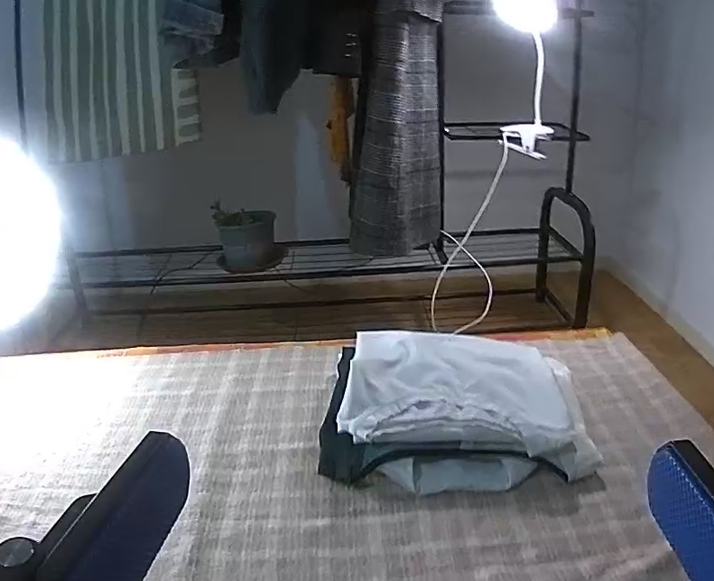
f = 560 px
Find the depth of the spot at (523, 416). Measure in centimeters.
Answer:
about 54.9 centimeters
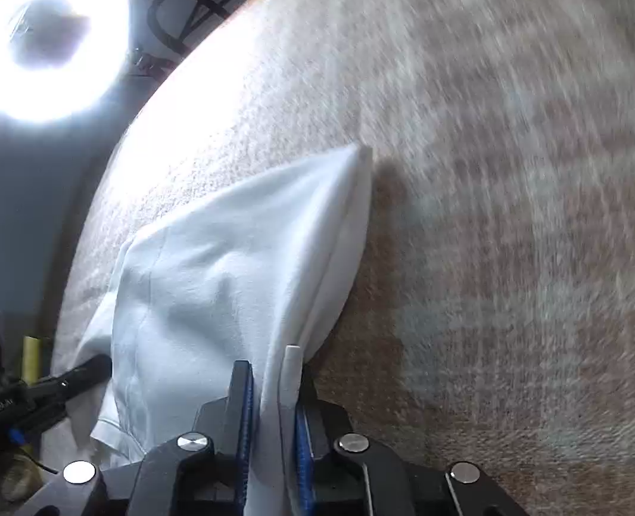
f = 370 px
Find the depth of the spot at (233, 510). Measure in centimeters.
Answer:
about 6.5 centimeters
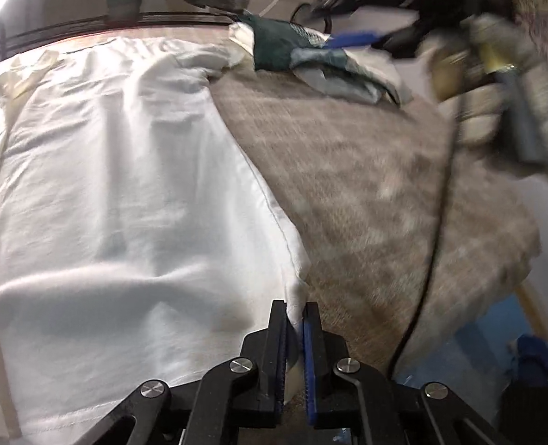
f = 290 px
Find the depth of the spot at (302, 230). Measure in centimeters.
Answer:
about 18.5 centimeters
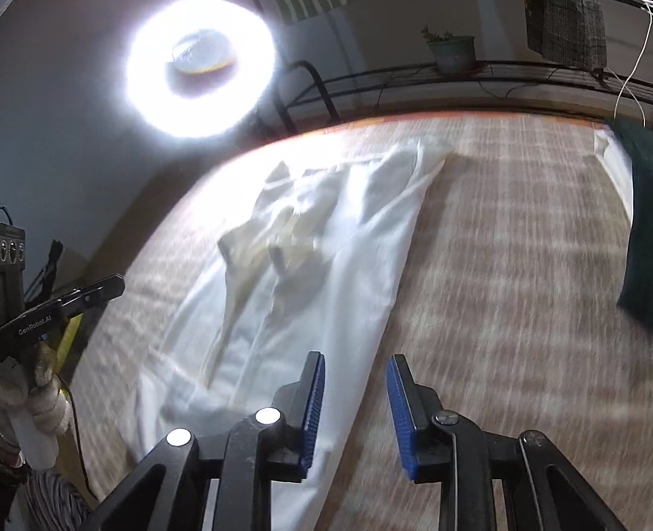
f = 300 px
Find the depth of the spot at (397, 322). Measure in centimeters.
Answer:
about 18.0 centimeters
